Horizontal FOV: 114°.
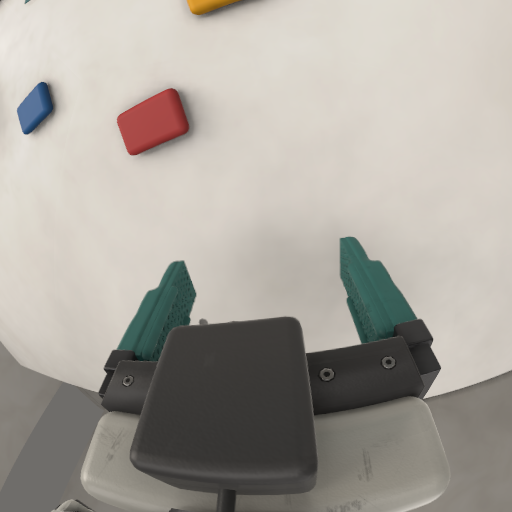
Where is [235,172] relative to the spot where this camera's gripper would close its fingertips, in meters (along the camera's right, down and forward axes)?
(-0.021, -0.074, 0.038)

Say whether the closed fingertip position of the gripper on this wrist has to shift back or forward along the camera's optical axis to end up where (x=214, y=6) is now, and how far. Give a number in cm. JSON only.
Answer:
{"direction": "back", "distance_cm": 3.8}

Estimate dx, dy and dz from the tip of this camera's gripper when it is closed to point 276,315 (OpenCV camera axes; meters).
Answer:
(0.017, 0.055, 0.109)

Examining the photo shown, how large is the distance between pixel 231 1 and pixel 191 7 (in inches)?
1.14

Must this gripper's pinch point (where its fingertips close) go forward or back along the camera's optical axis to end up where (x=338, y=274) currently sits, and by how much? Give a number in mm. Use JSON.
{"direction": "forward", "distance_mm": 71}

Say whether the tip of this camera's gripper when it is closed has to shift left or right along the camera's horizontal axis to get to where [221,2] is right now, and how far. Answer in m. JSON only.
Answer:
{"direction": "left", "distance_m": 0.029}

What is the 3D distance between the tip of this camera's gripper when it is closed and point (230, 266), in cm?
9.0

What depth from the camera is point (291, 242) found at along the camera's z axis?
22.0 cm

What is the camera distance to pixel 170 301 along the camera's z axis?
124 millimetres

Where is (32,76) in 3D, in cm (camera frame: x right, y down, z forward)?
(-25.0, -20.0, 15.8)

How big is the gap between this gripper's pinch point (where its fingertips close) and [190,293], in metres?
0.049

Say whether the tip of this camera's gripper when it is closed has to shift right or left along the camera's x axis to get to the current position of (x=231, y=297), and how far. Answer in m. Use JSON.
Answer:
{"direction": "left", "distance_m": 0.030}

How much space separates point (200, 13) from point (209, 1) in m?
0.013

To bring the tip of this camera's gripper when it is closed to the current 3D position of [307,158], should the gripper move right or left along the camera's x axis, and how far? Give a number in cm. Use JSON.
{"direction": "right", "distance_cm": 3.4}

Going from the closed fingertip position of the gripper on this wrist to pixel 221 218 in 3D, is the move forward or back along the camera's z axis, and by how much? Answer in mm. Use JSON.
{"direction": "forward", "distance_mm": 61}

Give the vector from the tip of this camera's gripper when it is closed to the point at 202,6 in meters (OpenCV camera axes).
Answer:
(-0.042, -0.184, -0.040)

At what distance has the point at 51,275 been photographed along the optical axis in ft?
1.013

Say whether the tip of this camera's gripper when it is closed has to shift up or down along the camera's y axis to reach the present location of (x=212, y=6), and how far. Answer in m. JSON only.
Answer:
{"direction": "up", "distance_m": 0.185}

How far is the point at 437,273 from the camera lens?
0.210 meters
